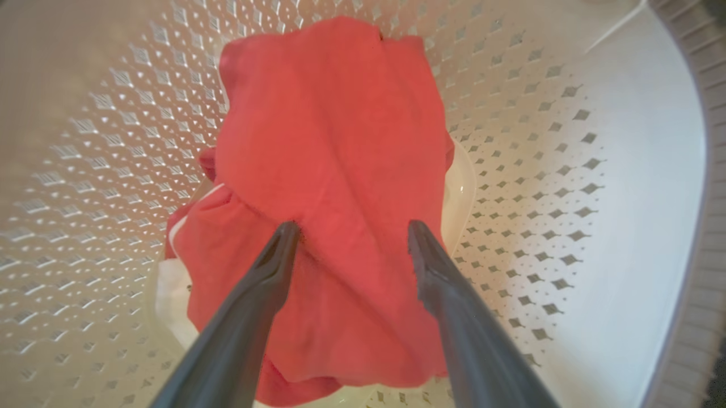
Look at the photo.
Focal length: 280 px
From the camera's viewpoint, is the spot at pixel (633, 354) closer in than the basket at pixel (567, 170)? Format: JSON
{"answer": true}

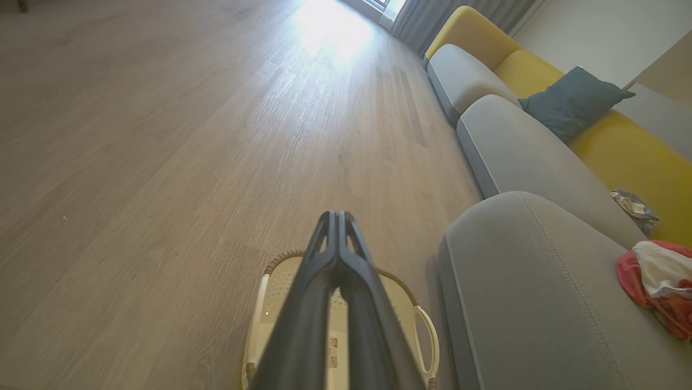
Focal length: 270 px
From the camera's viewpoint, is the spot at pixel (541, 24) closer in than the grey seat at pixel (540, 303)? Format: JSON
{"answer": false}

